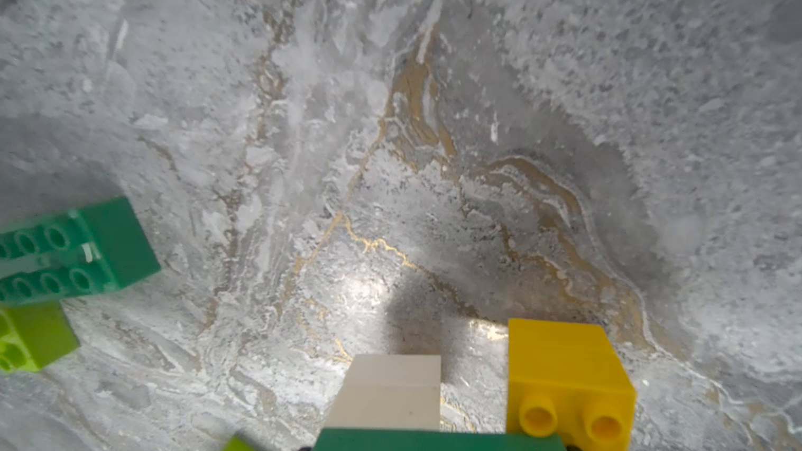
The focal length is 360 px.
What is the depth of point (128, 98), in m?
0.13
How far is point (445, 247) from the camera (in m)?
0.13
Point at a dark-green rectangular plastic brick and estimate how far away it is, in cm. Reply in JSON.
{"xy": [77, 252], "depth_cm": 13.7}
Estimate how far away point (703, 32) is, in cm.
9.3
